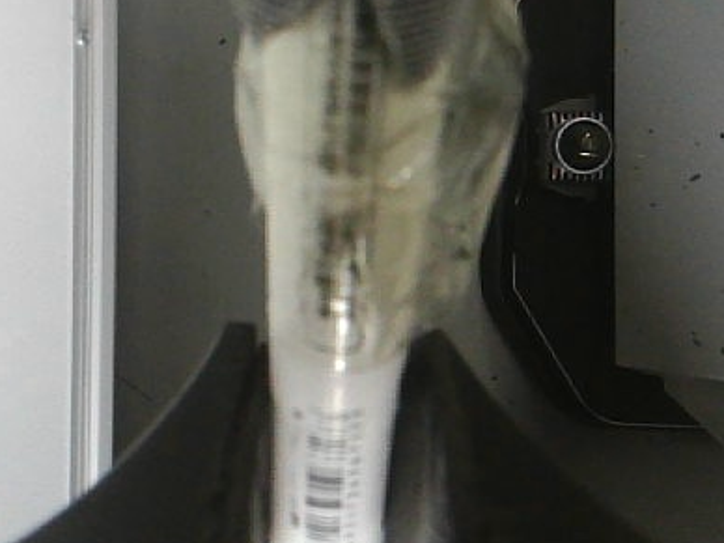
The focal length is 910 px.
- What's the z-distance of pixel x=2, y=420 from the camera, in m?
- 0.290 meters
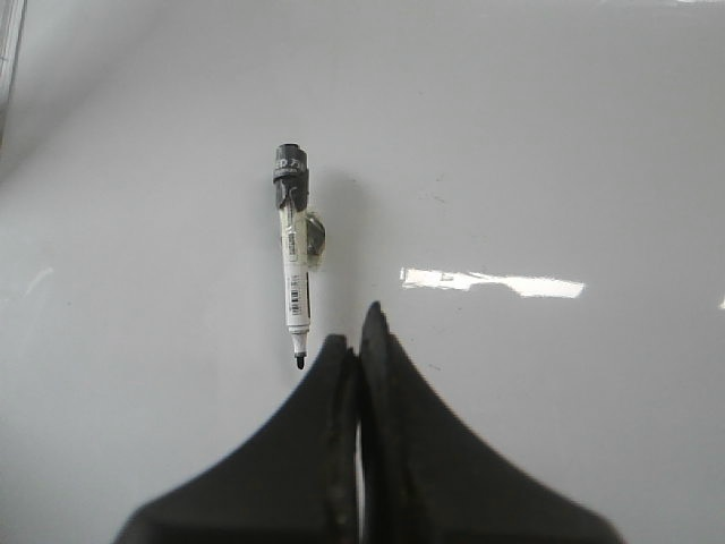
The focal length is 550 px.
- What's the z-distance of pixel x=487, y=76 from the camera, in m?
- 0.375 meters
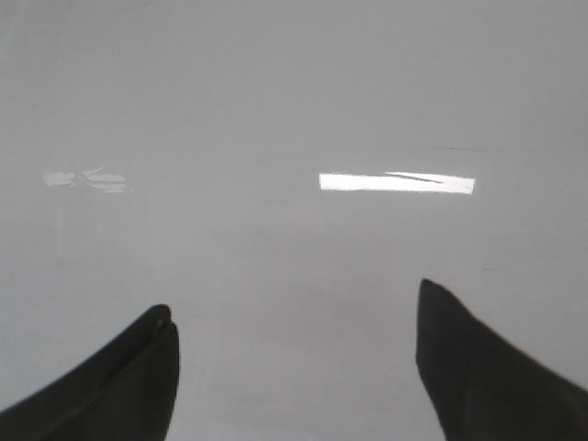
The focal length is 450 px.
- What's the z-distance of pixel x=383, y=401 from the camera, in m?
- 0.389 meters
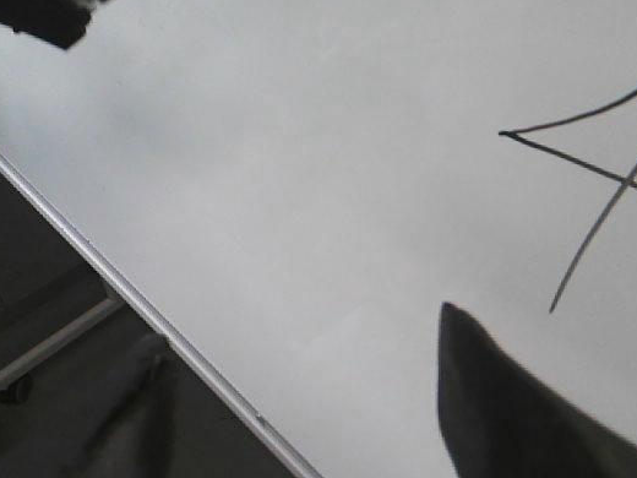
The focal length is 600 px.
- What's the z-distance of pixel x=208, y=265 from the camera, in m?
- 0.486 meters
